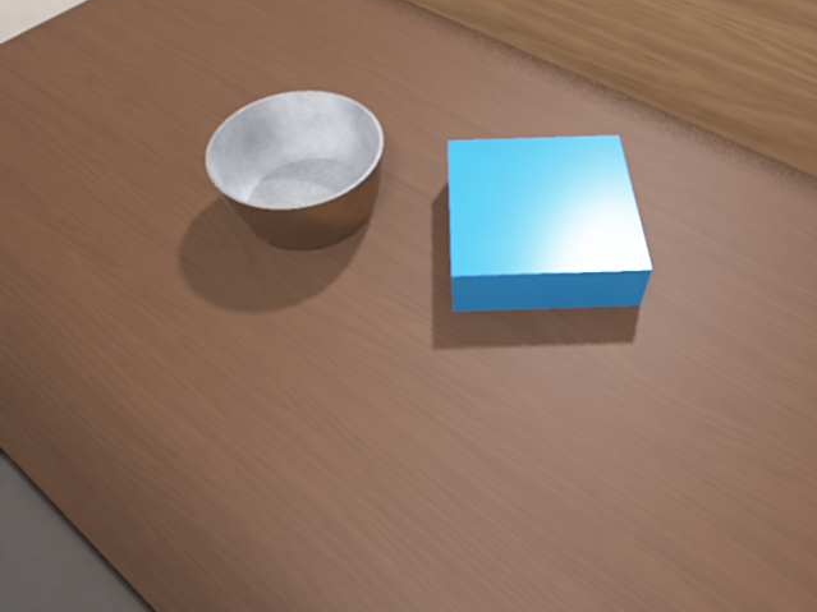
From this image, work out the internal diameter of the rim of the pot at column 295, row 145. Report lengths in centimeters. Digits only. 18.0
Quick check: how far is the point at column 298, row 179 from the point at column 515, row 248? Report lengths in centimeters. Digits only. 30.1
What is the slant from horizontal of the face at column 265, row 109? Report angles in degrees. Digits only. 84
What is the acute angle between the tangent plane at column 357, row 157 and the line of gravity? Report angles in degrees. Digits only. 17
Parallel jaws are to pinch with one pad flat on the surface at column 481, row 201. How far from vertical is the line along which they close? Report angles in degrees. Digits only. 0
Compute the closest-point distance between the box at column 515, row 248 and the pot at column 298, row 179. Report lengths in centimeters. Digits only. 7.1
